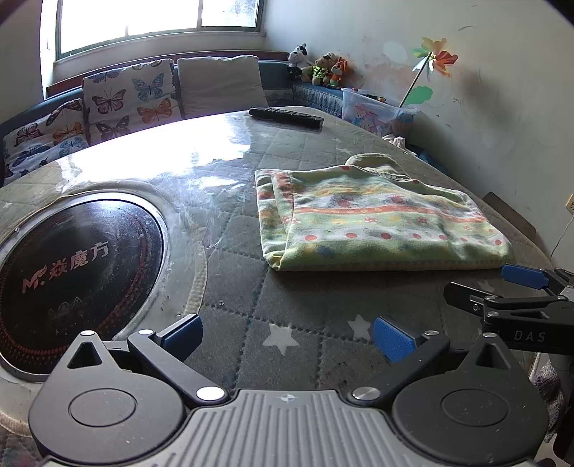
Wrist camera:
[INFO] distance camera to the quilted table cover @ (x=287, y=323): 18 cm.
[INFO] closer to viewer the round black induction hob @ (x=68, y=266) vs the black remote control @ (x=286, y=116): The round black induction hob.
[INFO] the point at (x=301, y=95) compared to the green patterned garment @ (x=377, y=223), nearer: The green patterned garment @ (x=377, y=223).
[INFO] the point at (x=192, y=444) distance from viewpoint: 4 cm.
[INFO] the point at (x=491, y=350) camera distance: 7 cm.
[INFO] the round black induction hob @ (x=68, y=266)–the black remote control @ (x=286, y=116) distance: 49 cm.
